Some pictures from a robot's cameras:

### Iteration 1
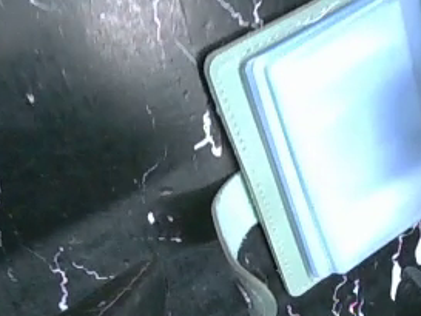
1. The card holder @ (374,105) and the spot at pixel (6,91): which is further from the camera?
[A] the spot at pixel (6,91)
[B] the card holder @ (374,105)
B
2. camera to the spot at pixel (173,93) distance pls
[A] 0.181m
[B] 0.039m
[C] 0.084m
A

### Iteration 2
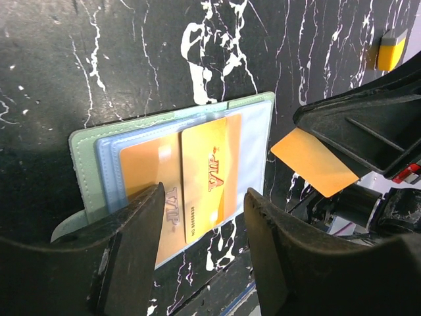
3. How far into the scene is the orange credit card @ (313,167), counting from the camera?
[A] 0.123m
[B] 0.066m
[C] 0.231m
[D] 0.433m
C
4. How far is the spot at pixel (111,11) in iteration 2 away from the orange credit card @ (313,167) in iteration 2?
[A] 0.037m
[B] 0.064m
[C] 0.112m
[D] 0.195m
D

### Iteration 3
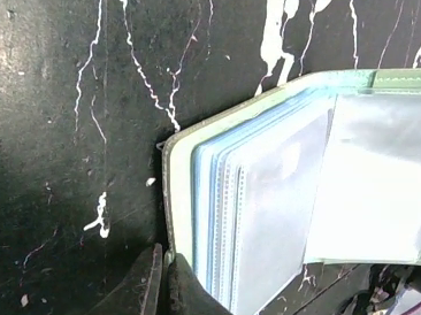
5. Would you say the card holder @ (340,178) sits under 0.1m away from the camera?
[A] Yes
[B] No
B
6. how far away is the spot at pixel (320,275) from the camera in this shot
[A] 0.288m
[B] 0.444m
A
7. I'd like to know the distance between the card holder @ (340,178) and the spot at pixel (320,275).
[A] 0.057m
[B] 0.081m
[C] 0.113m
C
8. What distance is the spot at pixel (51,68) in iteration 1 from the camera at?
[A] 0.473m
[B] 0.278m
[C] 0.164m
C
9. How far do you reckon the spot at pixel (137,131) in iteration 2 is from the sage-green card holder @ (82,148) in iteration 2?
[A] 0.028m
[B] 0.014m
A
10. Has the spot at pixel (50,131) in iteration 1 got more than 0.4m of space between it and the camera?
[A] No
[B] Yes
A
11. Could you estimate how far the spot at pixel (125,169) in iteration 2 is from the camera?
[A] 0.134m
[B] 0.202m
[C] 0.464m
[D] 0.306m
A
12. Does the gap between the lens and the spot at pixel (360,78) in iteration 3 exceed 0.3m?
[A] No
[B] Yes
A
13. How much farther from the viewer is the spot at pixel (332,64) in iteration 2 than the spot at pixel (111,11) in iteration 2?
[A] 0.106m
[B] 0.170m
B
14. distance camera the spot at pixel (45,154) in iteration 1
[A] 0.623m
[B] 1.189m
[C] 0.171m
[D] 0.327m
C
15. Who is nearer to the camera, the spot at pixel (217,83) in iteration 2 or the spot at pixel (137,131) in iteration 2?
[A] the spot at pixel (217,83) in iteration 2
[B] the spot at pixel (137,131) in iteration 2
B
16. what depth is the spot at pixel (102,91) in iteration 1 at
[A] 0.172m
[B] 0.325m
A
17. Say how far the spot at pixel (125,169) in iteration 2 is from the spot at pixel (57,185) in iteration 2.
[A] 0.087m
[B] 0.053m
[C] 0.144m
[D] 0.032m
D
